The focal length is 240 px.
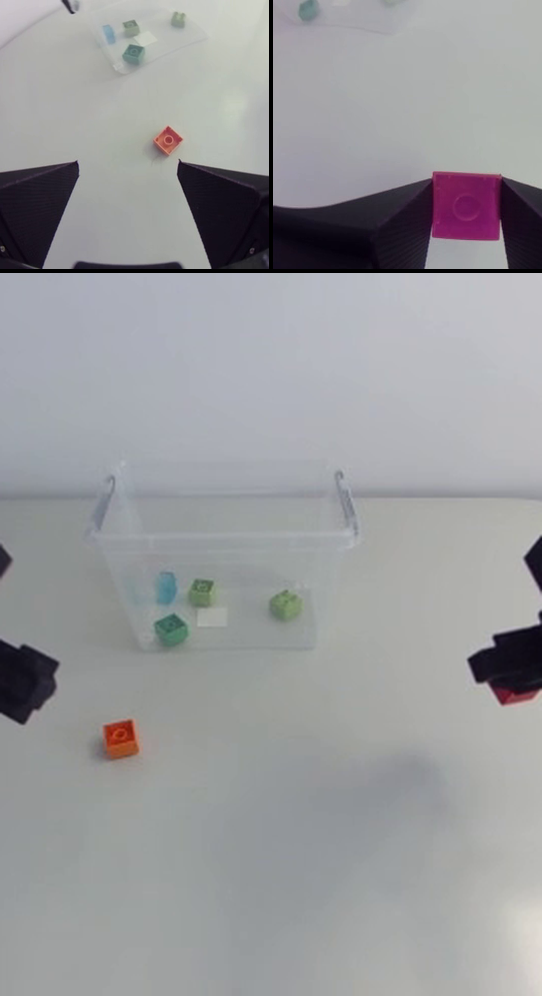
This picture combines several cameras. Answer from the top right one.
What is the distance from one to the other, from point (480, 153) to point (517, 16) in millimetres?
199

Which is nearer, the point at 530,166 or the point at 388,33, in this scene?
the point at 530,166

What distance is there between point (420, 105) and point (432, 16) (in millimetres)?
135

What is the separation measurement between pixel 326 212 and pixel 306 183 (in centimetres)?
23.4

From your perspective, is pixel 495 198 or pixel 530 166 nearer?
pixel 495 198

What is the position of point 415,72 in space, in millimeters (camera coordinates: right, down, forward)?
(8, -72, 271)

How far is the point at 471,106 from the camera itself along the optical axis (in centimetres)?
24.4

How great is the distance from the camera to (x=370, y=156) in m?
0.254

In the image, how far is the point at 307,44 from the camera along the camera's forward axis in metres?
0.332

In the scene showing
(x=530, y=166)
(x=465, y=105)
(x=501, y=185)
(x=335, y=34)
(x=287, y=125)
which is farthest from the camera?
(x=335, y=34)

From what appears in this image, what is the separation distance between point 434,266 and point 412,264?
163 mm

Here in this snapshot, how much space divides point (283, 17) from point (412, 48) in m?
0.304

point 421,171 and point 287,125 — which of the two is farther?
point 287,125

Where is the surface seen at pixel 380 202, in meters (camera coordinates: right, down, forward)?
(-0.009, 0.020, 0.067)

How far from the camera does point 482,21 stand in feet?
0.899

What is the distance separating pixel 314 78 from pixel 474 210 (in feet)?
0.939

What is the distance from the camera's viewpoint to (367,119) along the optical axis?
26.7cm

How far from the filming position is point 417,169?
0.781 ft

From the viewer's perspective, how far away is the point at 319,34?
0.332 meters

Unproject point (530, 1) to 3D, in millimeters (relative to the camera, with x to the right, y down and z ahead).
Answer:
(170, -199, 270)

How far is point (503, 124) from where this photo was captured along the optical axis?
230mm

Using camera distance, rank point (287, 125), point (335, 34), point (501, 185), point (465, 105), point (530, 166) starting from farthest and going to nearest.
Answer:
point (335, 34) > point (287, 125) > point (465, 105) > point (530, 166) > point (501, 185)

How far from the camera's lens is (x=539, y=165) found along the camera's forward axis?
209 millimetres
